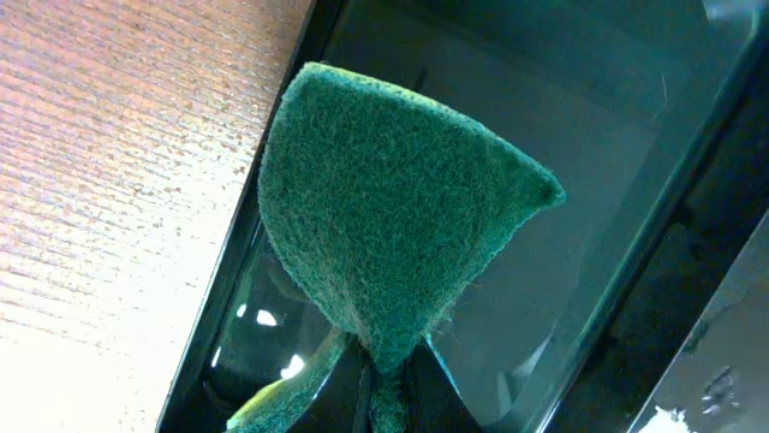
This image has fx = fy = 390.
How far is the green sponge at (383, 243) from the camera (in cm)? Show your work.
Physical size ~ 5.3 cm
Endpoints: (264, 159), (457, 296)
Size in the image = sqrt((457 - 264)**2 + (296 - 159)**2) = 237 px
Distance from the camera = focal length * physical size / size in the image = 390 * 5.3 / 237 = 8.7 cm
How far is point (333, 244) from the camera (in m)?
0.085
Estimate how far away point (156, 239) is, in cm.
15.3
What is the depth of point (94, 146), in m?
0.141
